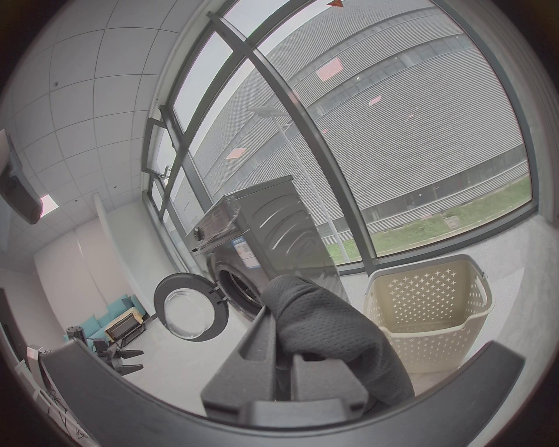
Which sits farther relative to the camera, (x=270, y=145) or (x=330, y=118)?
(x=270, y=145)

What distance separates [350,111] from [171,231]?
13.805 ft

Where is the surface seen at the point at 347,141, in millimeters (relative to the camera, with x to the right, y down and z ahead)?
(407, -497, 809)

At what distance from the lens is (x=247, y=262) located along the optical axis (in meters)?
0.47

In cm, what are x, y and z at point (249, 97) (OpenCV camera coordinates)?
(-26.2, -107.9, 104.5)

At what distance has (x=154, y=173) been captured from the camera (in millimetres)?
2502

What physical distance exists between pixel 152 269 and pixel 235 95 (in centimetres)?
425.1

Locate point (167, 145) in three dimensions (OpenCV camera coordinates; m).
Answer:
(-1.868, -1.298, 1.970)

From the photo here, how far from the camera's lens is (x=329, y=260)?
73.3 cm

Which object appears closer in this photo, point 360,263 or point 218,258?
point 218,258

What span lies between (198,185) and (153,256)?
3.08 metres

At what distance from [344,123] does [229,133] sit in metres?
1.07

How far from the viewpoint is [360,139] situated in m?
0.77

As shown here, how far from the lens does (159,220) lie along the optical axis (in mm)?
3450

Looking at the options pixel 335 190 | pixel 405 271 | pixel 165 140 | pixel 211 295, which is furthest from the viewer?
pixel 165 140

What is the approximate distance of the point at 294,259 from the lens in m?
0.55

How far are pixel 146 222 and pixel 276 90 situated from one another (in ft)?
15.02

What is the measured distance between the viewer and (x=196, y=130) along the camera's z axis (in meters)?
1.50

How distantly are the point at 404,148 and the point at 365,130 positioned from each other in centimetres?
25.2

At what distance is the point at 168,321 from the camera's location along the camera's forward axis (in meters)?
0.66

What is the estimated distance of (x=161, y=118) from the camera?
5.379 feet

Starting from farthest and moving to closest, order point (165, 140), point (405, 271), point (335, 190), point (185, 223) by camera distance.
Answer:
point (185, 223) → point (165, 140) → point (335, 190) → point (405, 271)

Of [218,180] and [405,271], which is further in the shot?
[218,180]
